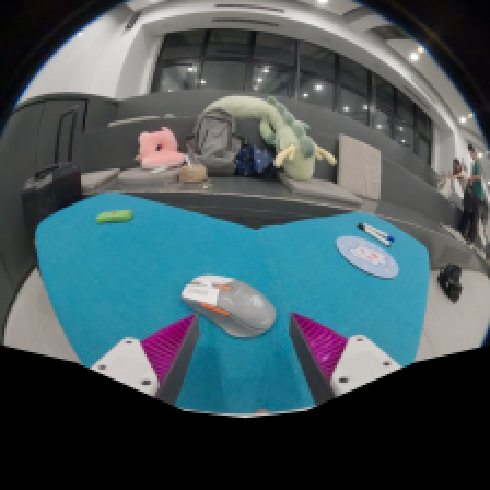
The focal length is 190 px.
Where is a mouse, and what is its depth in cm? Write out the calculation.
Position in the image: (232, 305)
Edges: (216, 323), (244, 283)
Size in pixels = √((244 − 216)² + (323 − 283)²) = 49 px
Physical size ≈ 6.1 cm
Distance from the camera = focal length × physical size ÷ size in pixels = 190 × 6.1 ÷ 49 = 23.7 cm
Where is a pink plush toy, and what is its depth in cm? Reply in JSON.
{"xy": [158, 149], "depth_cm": 106.1}
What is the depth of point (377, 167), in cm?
123.0
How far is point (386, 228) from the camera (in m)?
0.669
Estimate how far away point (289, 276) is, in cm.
32.6
